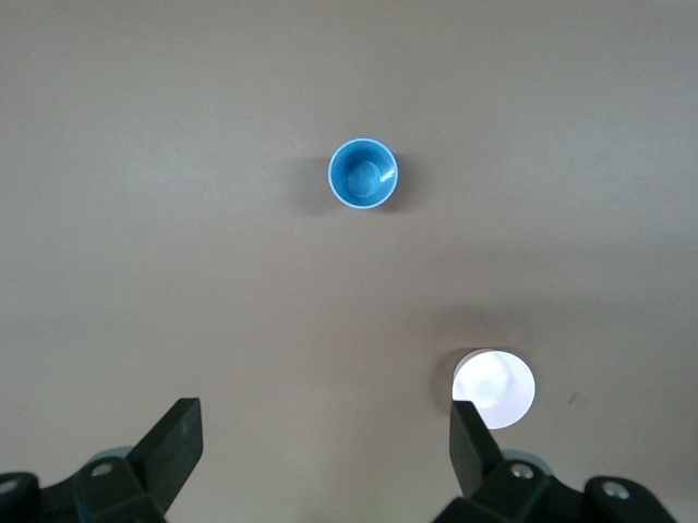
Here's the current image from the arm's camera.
The camera sees the surface at x=226, y=252 at a depth of 62.4 cm.
The camera's distance to the surface at x=543, y=112 comes out to 59.1 cm.
The surface at x=566, y=272 appears at a camera distance of 62.0 cm.
From the viewpoint of this photo, the surface at x=230, y=101 is 59.6 cm away.
In this image, the depth of the surface at x=593, y=211 is roughly 60.8 cm.
From the lens, the surface at x=529, y=376 is about 61.1 cm away.
A straight line from the surface at x=657, y=222 to the surface at x=566, y=272 would be 14.7 cm long.
